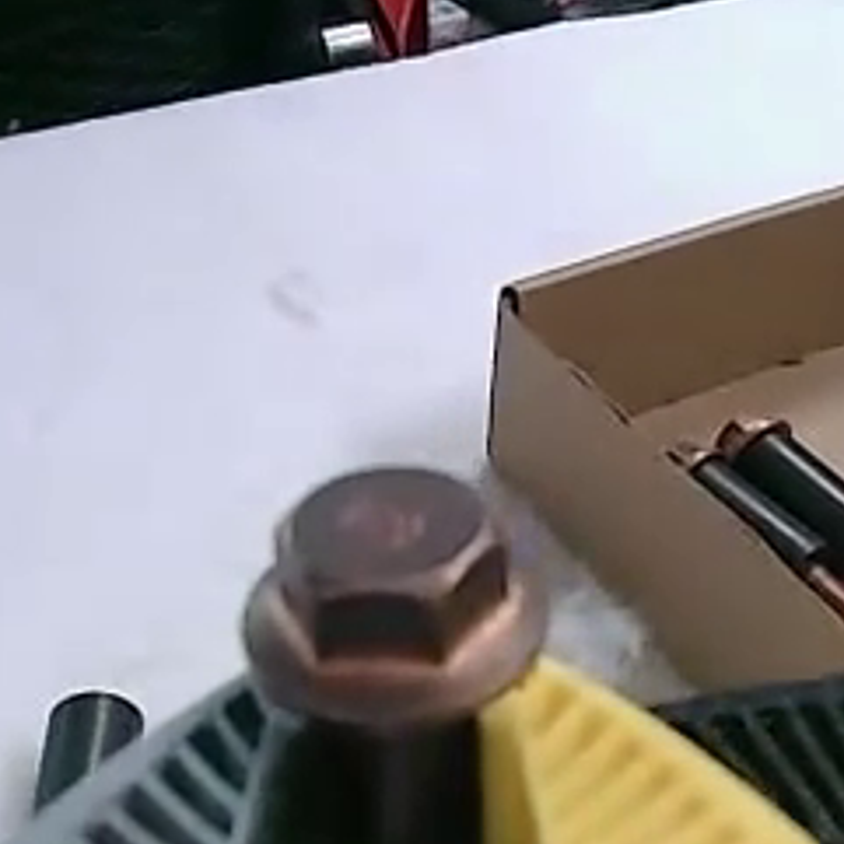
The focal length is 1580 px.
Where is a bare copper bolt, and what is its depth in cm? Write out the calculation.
Pixel: (393, 614)
Opposite edges: (253, 676), (504, 544)
Apparent size = √((504 − 253)² + (676 − 544)²) = 284 px
Physical size ≈ 2.0 cm
Distance from the camera = focal length × physical size / apparent size = 1580 × 2.0 / 284 = 11.1 cm
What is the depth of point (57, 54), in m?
0.701
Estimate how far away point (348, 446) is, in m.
0.367
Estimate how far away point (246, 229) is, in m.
0.435
